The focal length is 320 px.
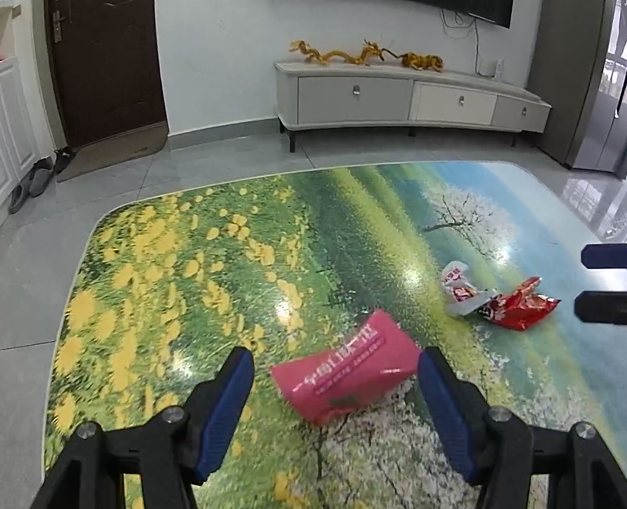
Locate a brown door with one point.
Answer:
[103,29]

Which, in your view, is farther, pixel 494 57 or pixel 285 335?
pixel 494 57

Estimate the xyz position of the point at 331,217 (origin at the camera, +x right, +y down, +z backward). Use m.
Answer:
(0.016, -0.033, -0.288)

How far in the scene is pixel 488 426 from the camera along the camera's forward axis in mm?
64

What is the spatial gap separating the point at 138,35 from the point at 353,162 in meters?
1.680

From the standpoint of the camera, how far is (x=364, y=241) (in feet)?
0.864

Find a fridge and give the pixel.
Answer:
[593, 60]

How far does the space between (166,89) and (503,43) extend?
209.3 centimetres

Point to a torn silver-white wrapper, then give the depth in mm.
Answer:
(459, 284), 199 mm

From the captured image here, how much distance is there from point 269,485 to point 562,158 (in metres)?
2.435

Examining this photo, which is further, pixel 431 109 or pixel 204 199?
pixel 431 109

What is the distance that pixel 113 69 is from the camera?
5.089 ft

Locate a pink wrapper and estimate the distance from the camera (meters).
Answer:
(349, 372), 0.146 meters

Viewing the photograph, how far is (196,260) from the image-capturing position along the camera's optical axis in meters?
0.247

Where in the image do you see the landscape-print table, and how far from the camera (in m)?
[176, 282], 0.230 m

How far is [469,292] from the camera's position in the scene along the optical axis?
191mm

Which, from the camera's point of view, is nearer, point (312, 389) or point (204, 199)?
point (312, 389)

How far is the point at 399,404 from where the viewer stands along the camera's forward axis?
16.1 centimetres

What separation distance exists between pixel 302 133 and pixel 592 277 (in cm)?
160.7

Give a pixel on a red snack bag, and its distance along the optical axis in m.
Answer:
(517, 308), 0.184 m

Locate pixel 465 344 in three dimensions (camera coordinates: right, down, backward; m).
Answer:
(0.101, 0.060, -0.187)

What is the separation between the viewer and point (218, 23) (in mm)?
1184

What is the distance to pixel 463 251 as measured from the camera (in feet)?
0.836
